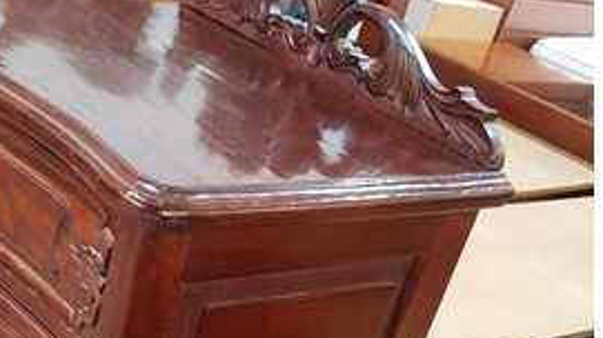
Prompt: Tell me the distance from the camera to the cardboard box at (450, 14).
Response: Approximately 12.9 ft.

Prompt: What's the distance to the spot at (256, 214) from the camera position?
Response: 4.2 ft or so.

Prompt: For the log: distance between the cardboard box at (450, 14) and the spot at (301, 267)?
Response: Close to 9.2 ft.

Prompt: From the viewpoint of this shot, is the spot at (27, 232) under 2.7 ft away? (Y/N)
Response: N

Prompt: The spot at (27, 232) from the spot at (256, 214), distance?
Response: It comes to 1.0 ft.

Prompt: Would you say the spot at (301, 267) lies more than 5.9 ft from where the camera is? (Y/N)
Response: N

